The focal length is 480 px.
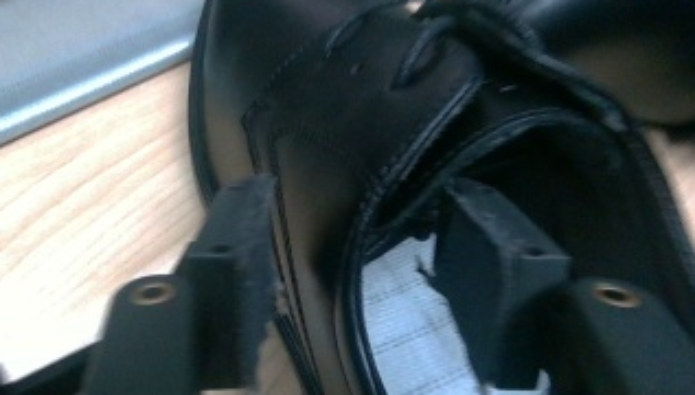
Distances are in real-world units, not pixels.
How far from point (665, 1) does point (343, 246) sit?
0.572 ft

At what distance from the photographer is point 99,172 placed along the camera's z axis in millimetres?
185

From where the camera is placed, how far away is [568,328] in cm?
7.0

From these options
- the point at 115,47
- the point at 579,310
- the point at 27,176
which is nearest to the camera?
the point at 579,310

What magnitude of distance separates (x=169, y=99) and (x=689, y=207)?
238 millimetres

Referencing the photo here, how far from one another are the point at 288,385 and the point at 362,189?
0.09 metres

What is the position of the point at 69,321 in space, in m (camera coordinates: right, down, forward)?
(-0.096, 0.043, 0.155)

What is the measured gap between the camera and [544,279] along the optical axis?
0.249 feet

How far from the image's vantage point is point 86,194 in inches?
7.08

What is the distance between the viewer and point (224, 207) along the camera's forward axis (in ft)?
0.29

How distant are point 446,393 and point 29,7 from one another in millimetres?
257

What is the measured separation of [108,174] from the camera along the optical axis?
0.609 feet

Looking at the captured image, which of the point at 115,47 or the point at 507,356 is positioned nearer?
the point at 507,356

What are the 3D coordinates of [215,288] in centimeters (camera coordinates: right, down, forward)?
(-2.1, 1.4, 7.4)

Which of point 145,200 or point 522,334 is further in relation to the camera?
point 145,200

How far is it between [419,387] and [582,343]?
4.16 inches

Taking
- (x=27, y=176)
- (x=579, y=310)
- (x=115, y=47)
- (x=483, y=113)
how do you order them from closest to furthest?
1. (x=579, y=310)
2. (x=483, y=113)
3. (x=27, y=176)
4. (x=115, y=47)

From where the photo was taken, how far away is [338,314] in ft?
0.30

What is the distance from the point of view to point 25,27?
0.712ft

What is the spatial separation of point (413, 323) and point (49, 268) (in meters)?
0.13

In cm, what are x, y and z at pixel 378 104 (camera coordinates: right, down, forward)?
(0.7, -2.1, 10.8)

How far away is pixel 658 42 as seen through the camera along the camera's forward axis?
0.20 m

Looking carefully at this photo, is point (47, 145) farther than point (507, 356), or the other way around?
point (47, 145)
